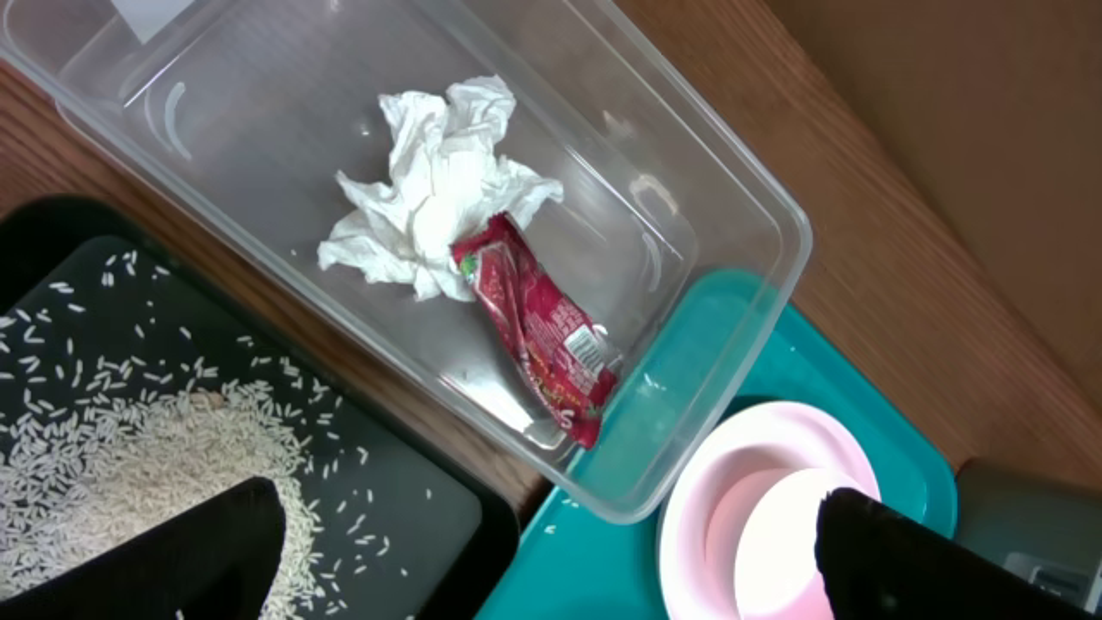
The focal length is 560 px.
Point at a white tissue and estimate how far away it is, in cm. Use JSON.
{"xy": [457, 186], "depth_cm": 27.6}
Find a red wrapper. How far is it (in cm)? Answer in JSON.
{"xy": [557, 347], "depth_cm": 31.9}
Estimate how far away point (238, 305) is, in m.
0.28
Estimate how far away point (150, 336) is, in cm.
27.0
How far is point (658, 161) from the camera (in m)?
0.33
